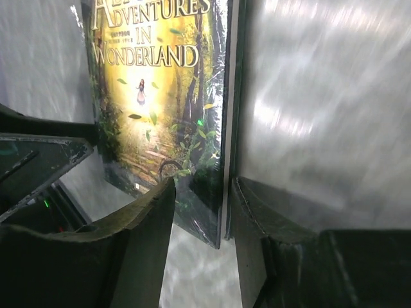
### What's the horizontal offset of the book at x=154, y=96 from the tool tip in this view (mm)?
31 millimeters left

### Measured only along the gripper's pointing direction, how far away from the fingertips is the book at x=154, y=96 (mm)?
48 millimeters

